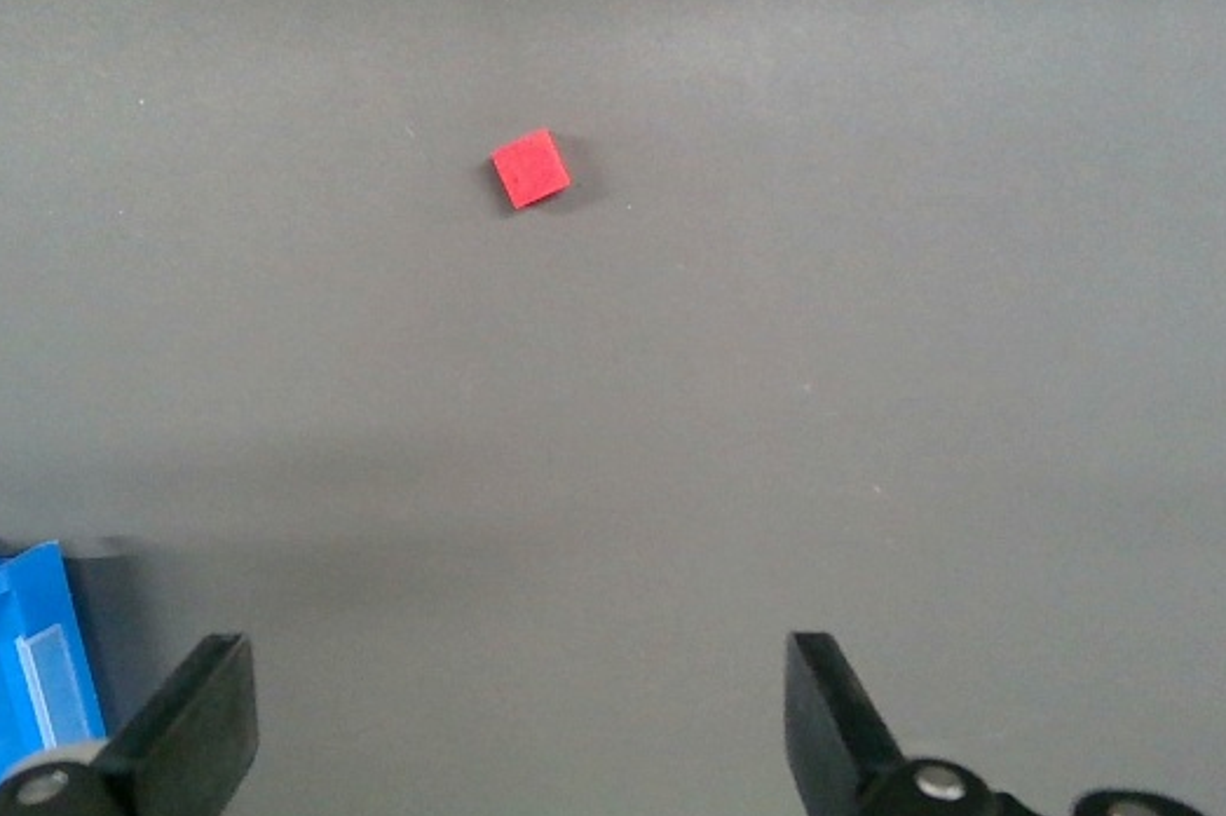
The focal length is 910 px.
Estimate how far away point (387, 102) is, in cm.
55.9
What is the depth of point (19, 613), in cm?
52.9
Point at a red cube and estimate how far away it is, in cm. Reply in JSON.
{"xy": [533, 172], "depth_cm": 55.3}
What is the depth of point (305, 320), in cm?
58.3
